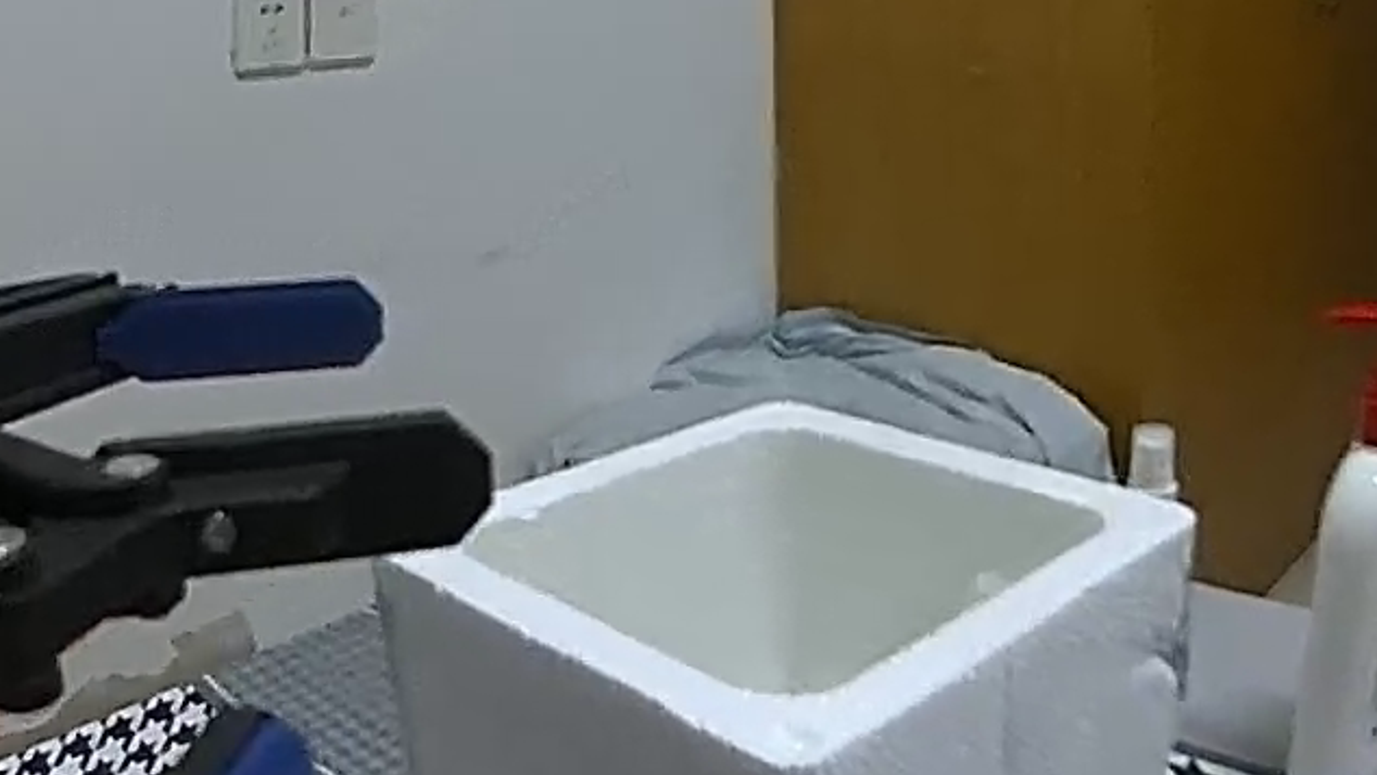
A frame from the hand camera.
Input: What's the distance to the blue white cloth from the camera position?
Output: 181.5 centimetres.
